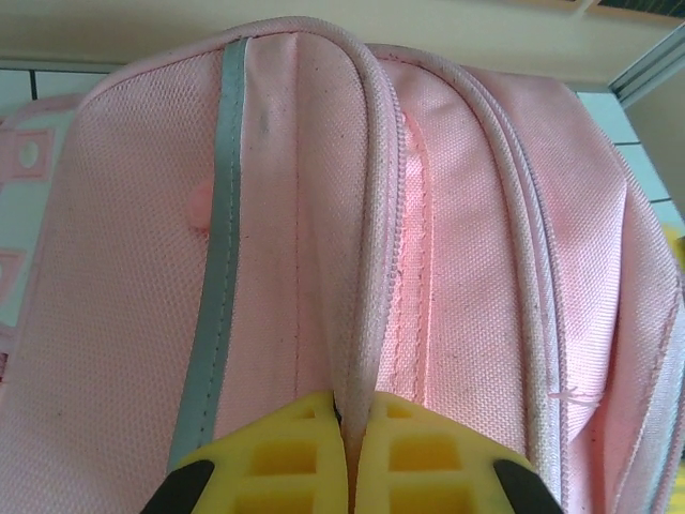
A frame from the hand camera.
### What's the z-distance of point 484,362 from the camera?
In camera coordinates, point 484,362 has a depth of 10.6 centimetres.

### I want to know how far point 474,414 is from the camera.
The camera is separated from point 474,414 by 10.4 centimetres.

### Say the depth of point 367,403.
Seen from the camera, point 367,403 lies at a depth of 8.4 centimetres.

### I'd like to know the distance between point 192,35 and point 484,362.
The vector from point 192,35 to point 484,362 has a length of 41.7 centimetres.

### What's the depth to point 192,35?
Point 192,35 sits 39.9 centimetres from the camera.

